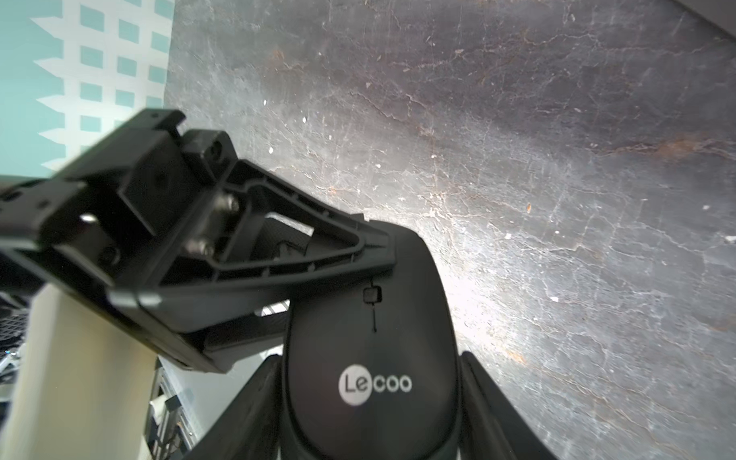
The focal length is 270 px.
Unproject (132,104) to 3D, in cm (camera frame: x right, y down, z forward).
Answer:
(-49.6, -24.6, 55.9)

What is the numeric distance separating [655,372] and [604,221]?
0.316 ft

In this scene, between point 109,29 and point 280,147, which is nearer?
point 280,147

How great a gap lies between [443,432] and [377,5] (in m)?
0.304

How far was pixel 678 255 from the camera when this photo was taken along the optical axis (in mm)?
166

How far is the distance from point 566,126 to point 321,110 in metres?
0.233

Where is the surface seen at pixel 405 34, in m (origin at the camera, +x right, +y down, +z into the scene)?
(0.033, -0.164, 0.238)

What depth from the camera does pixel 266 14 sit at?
0.335m

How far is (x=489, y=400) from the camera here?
0.073 meters

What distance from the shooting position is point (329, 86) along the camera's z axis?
295mm

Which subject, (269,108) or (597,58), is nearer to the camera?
(597,58)

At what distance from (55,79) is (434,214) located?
0.701 m

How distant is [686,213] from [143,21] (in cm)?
79.7

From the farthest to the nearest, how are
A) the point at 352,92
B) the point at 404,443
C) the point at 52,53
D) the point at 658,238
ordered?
the point at 52,53, the point at 352,92, the point at 658,238, the point at 404,443

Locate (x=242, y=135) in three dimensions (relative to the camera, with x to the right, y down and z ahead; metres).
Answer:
(-0.185, -0.130, 0.395)

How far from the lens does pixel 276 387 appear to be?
86 millimetres

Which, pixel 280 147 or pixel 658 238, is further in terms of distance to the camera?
pixel 280 147

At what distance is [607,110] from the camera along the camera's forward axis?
0.173 meters

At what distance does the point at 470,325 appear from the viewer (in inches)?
9.54

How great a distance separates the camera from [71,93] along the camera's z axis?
496 mm

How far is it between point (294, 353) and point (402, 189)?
0.652ft

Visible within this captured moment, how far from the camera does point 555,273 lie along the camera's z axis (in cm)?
20.2

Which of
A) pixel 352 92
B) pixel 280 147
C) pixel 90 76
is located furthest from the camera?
pixel 90 76
